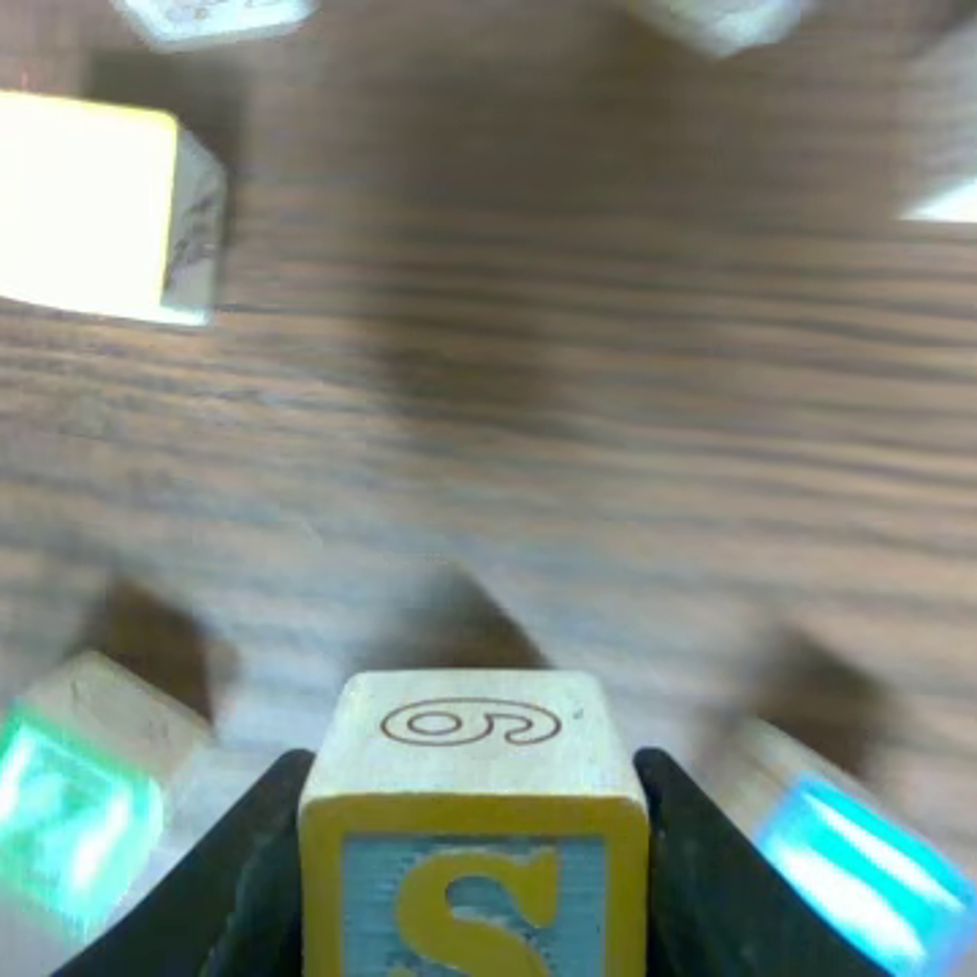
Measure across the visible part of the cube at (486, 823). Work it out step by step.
True size: about 3.0 cm
Edges: (299, 823), (647, 823)
Apparent size = 647 - 299 = 348 px
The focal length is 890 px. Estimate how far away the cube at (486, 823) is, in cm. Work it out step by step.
Depth = focal length * true size / apparent size = 890 * 3.0 / 348 = 7.7 cm
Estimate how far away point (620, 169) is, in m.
0.165
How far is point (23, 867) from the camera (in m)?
0.147
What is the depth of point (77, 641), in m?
0.174
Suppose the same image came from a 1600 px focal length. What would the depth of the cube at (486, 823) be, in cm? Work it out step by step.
Depth = focal length * true size / apparent size = 1600 * 3.0 / 348 = 13.8 cm
